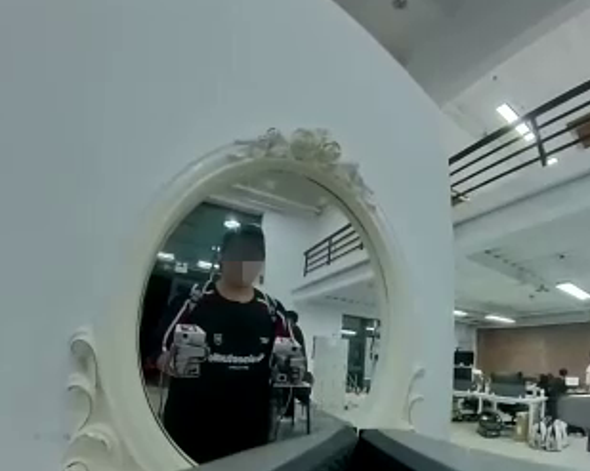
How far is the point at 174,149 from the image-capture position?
0.48m

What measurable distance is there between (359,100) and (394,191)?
264mm

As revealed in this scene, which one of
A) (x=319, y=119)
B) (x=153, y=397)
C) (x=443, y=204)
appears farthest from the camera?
(x=443, y=204)

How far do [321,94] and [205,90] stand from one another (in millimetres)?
263

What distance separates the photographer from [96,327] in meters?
0.35

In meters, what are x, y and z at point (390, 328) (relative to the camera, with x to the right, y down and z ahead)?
(0.195, 0.191, 0.547)

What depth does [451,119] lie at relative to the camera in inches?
182.72

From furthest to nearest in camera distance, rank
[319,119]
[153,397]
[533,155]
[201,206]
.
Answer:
1. [533,155]
2. [319,119]
3. [201,206]
4. [153,397]

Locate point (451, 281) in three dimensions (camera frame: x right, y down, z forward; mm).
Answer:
(419, 114, 693)

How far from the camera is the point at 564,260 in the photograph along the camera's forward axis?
9.246 feet

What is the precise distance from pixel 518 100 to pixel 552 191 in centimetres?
301.2

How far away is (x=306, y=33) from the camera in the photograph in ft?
2.37

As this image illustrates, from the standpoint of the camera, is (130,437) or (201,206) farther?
(201,206)

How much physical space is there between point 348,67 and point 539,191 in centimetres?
236.6

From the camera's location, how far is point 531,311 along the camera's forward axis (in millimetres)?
4100

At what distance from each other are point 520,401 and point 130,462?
18.594 ft

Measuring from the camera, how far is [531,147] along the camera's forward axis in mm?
2339

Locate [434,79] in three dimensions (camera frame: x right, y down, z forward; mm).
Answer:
(1940, -2411, 3819)

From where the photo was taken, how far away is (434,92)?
3.93 m

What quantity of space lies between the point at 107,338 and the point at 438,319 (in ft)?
2.18

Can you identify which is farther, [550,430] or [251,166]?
[550,430]

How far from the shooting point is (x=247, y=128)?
1.759ft

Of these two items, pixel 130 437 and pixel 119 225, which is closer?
pixel 130 437
